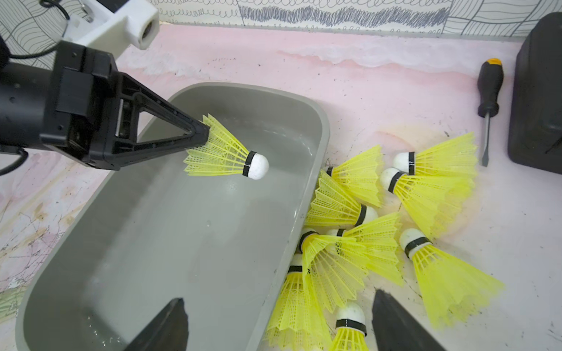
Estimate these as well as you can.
What distance separates the point at <277, 125> from the camera (m)?
Answer: 0.363 meters
Where along the depth axis is the storage box located at <158, 243>, counting from the camera (m)?
Answer: 0.320 meters
How distant is the point at <486, 155> from the storage box located at <158, 243> (m)?
Answer: 0.415 meters
